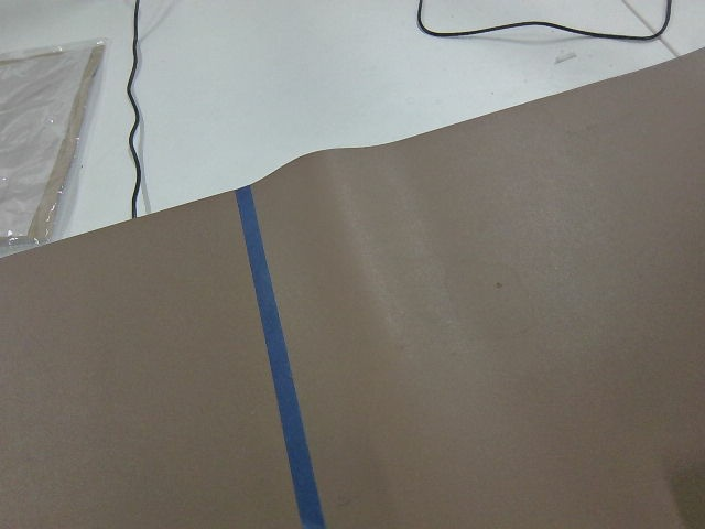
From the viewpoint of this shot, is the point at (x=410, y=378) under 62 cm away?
yes
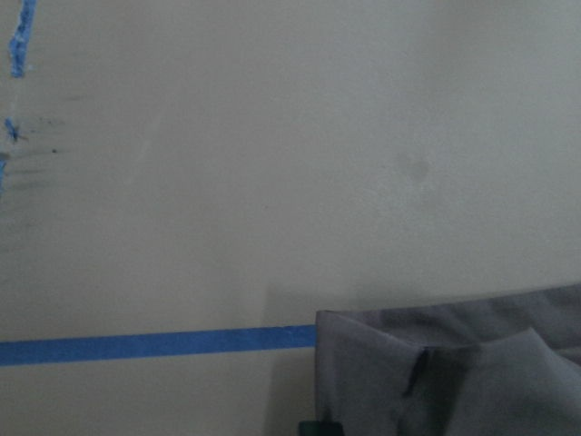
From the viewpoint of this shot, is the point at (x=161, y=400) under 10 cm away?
no
